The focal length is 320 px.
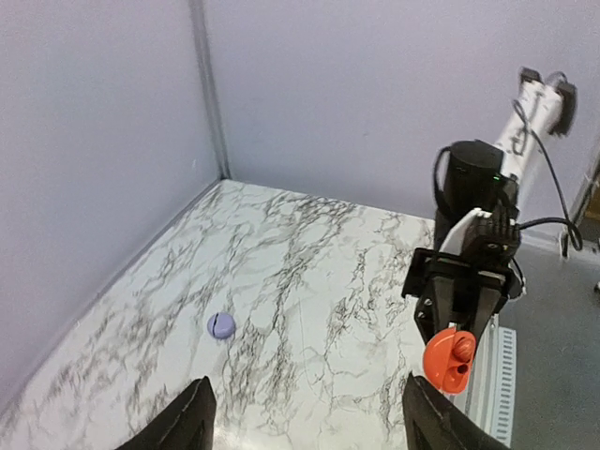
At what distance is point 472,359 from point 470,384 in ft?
1.018

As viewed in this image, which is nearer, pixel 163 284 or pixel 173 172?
pixel 163 284

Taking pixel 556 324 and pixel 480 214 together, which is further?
pixel 556 324

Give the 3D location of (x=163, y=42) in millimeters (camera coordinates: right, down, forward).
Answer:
(-349, -463, 629)

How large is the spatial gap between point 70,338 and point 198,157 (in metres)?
0.595

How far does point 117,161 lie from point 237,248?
13.58 inches

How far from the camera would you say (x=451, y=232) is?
0.851 feet

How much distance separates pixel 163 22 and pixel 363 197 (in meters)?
0.706

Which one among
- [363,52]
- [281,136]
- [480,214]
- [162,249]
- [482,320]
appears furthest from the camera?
[281,136]

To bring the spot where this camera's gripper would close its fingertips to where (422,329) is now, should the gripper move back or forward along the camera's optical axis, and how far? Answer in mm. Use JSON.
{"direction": "forward", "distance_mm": 175}

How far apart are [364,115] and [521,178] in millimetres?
460

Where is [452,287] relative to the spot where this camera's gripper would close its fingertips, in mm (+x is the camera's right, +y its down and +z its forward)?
(122, -6, 151)

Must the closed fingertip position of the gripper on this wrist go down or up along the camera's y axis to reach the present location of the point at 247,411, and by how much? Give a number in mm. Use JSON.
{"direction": "down", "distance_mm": 219}

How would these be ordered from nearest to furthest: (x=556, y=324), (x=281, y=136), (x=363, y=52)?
(x=556, y=324) < (x=363, y=52) < (x=281, y=136)

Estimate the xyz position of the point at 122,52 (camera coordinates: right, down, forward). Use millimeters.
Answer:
(-402, -393, 537)

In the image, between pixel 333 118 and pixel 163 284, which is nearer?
pixel 163 284

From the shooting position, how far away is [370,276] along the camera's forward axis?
0.621m

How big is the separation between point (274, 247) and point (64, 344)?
0.522 metres

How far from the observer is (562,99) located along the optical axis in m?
0.332

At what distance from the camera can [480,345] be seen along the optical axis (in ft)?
1.564

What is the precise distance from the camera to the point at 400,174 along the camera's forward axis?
2.556 feet

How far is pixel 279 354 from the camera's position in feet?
1.637

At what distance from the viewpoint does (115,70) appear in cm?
54.0

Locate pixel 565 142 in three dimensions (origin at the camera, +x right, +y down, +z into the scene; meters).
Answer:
(0.585, -0.201, 0.526)

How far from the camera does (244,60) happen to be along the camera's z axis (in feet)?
2.434

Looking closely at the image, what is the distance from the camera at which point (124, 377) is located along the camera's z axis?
45.9 centimetres

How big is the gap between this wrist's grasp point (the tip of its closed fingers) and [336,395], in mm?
400
